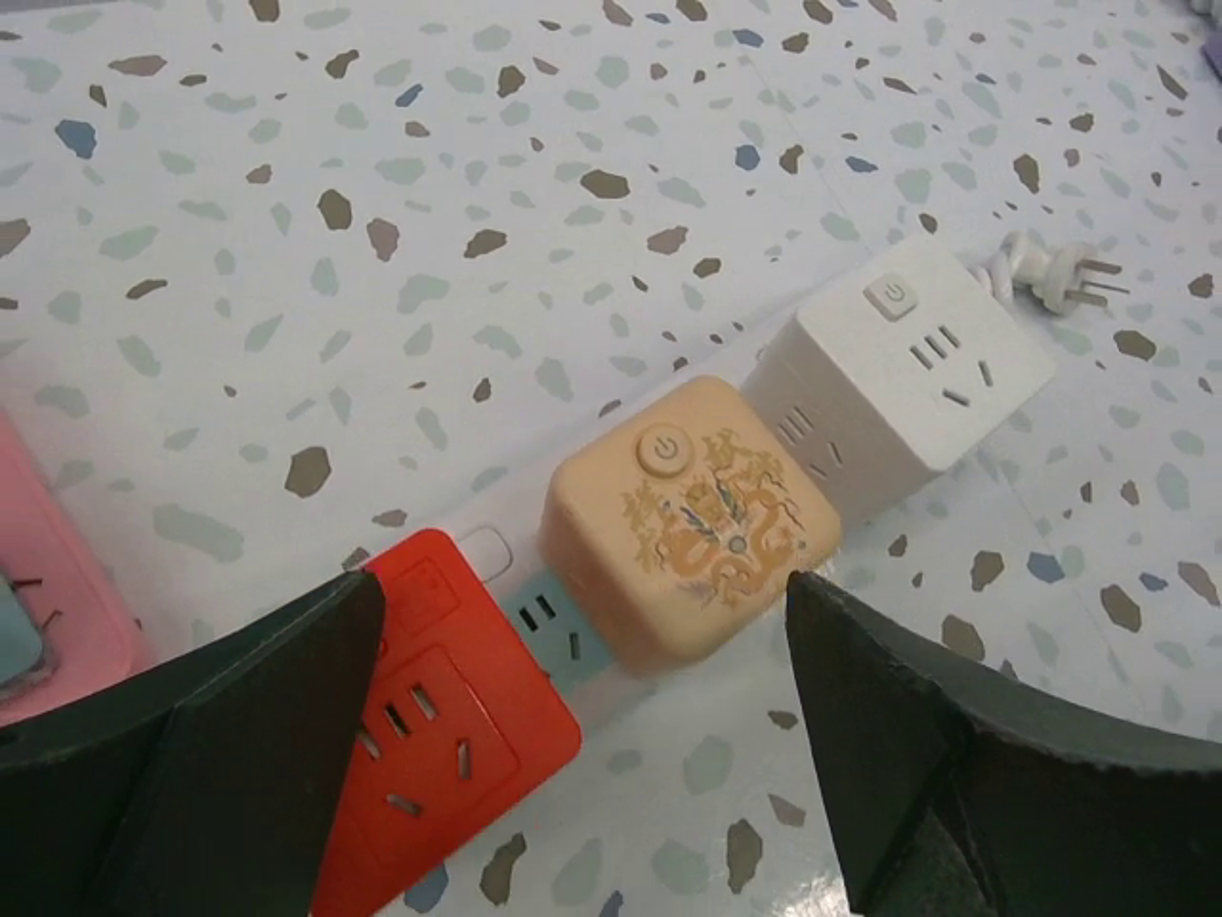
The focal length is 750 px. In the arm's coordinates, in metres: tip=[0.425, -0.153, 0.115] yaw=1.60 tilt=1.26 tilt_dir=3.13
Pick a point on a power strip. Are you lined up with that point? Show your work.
Power strip: at (543, 616)
Where the gripper would land, going straight down: (558, 653)
Error right in the image ≈ -0.005 m
Error up in the image ≈ 0.010 m
Image right, in the arm's axes = (cos(yaw), sin(yaw)) = (cos(1.60), sin(1.60)) = (-0.029, 1.000)
Image up, in the arm's axes = (-sin(yaw), cos(yaw)) = (-1.000, -0.029)
Move = error right × image right + error up × image up = -0.005 × (-0.029, 1.000) + 0.010 × (-1.000, -0.029) = (-0.010, -0.005) m
Goal = tip + move = (0.425, -0.153) + (-0.010, -0.005) = (0.415, -0.158) m
Length of the move = √((-0.010)² + (-0.005)²) = 0.011 m
Lined up (within 0.02 m)? 0.011 < 0.02, so yes
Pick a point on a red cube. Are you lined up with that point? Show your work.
Red cube: at (449, 736)
Where the gripper would land, going straight down: (558, 653)
Error right in the image ≈ -0.025 m
Error up in the image ≈ -0.027 m
Image right, in the arm's axes = (cos(yaw), sin(yaw)) = (cos(1.60), sin(1.60)) = (-0.029, 1.000)
Image up, in the arm's axes = (-sin(yaw), cos(yaw)) = (-1.000, -0.029)
Move = error right × image right + error up × image up = -0.025 × (-0.029, 1.000) + (-0.027) × (-1.000, -0.029) = (0.028, -0.024) m
Goal = tip + move = (0.425, -0.153) + (0.028, -0.024) = (0.453, -0.177) m
Length of the move = √(0.028² + (-0.024)²) = 0.037 m
Lined up (within 0.02 m)? 0.037 ≥ 0.02, so no
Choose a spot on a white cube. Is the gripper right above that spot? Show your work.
White cube: at (907, 392)
Where the gripper would land, going straight down: (558, 653)
Error right in the image ≈ 0.088 m
Error up in the image ≈ 0.059 m
Image right, in the arm's axes = (cos(yaw), sin(yaw)) = (cos(1.60), sin(1.60)) = (-0.029, 1.000)
Image up, in the arm's axes = (-sin(yaw), cos(yaw)) = (-1.000, -0.029)
Move = error right × image right + error up × image up = 0.088 × (-0.029, 1.000) + 0.059 × (-1.000, -0.029) = (-0.062, 0.086) m
Goal = tip + move = (0.425, -0.153) + (-0.062, 0.086) = (0.363, -0.067) m
Length of the move = √((-0.062)² + 0.086²) = 0.106 m
Lined up (within 0.02 m)? 0.106 ≥ 0.02, so no
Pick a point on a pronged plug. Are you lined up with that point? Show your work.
Pronged plug: at (1060, 283)
Where the gripper would land, going straight down: (558, 653)
Error right in the image ≈ 0.212 m
Error up in the image ≈ 0.162 m
Image right, in the arm's axes = (cos(yaw), sin(yaw)) = (cos(1.60), sin(1.60)) = (-0.029, 1.000)
Image up, in the arm's axes = (-sin(yaw), cos(yaw)) = (-1.000, -0.029)
Move = error right × image right + error up × image up = 0.212 × (-0.029, 1.000) + 0.162 × (-1.000, -0.029) = (-0.168, 0.207) m
Goal = tip + move = (0.425, -0.153) + (-0.168, 0.207) = (0.257, 0.054) m
Length of the move = √((-0.168)² + 0.207²) = 0.267 m
Lined up (within 0.02 m)? 0.267 ≥ 0.02, so no
